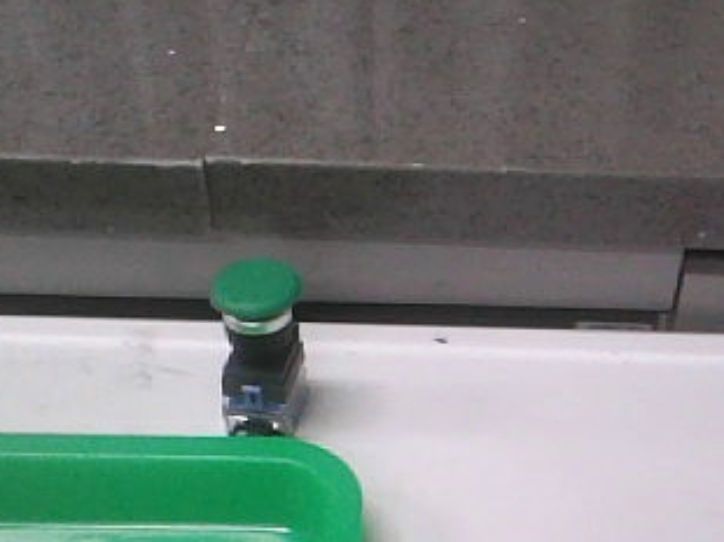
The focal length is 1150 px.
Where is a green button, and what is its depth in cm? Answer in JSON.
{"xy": [253, 288], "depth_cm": 47.9}
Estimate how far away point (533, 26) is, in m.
0.64
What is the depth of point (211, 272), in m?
0.58
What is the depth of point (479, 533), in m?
0.47
